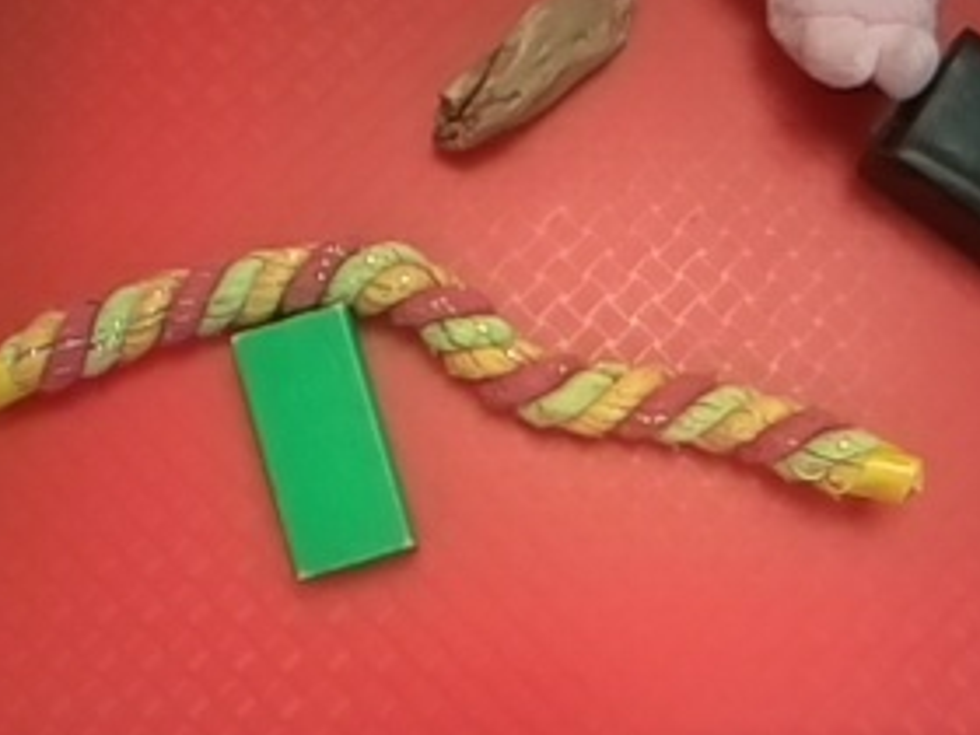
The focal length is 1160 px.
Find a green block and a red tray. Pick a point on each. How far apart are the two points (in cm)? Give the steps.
Green block: at (323, 446), depth: about 26.7 cm
Red tray: at (565, 701), depth: about 27.7 cm
Difference across the image: about 8.2 cm
Depth difference = 27.7 - 26.7 = 1.0 cm
Straight-line distance = sqrt(difference across the image^2 + depth difference^2) = sqrt(8.2^2 + 1.0^2) = 8.3 cm
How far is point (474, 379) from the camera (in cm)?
27.0
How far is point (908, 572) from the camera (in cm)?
28.2
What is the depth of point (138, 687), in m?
0.28
